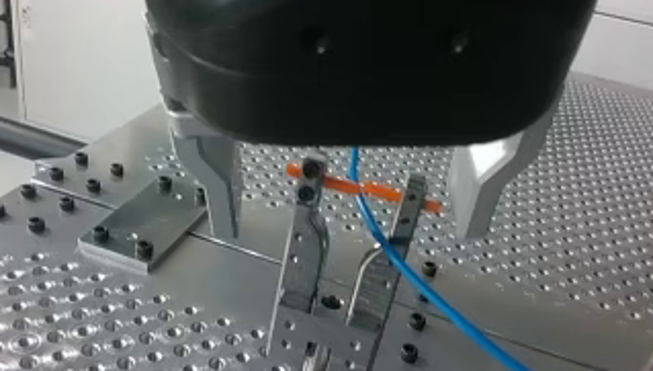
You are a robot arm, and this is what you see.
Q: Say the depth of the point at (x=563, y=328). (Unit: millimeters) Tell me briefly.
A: From where the picture was taken, the point at (x=563, y=328) is about 399 millimeters away.
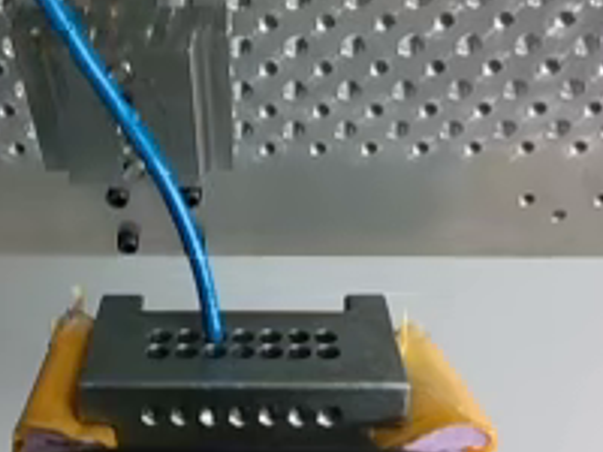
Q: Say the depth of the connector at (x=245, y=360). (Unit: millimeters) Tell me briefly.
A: From where the picture was taken, the connector at (x=245, y=360) is about 115 millimeters away.
